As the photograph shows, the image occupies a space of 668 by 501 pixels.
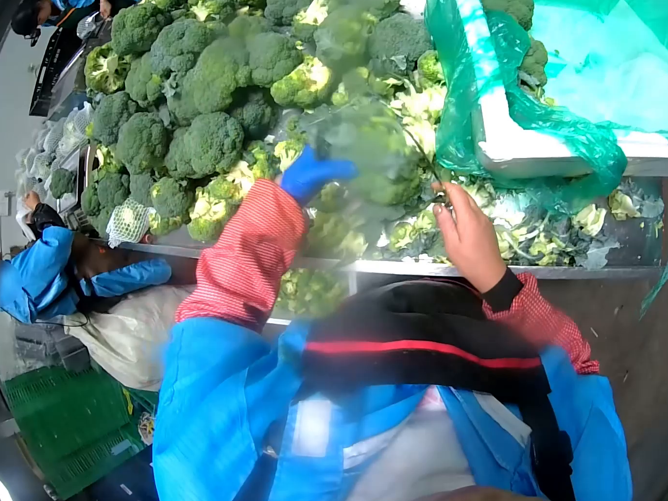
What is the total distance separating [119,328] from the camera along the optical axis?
96.4cm

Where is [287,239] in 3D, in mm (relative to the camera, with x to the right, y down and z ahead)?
(-62, -15, 394)

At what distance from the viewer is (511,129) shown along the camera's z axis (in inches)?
9.73

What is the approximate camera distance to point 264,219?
37.6cm

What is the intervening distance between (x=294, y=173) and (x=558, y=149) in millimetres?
320

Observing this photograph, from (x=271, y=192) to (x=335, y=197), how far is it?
0.617 feet

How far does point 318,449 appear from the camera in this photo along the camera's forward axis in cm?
15.9

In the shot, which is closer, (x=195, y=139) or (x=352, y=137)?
(x=352, y=137)

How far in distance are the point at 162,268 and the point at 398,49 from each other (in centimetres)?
117.7

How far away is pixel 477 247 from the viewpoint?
326 mm

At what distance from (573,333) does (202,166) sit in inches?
24.60

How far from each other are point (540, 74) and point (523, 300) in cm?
34.7

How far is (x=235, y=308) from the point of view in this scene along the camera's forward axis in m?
0.350

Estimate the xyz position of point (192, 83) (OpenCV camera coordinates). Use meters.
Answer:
(-0.255, -0.285, 0.420)

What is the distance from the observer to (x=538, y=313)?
0.914 feet

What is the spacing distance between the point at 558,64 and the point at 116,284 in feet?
4.827

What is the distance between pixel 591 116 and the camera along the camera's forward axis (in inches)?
13.09

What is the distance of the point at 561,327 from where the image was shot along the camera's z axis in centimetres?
27.1

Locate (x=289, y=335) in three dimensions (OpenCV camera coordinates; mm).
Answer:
(-45, 85, 287)
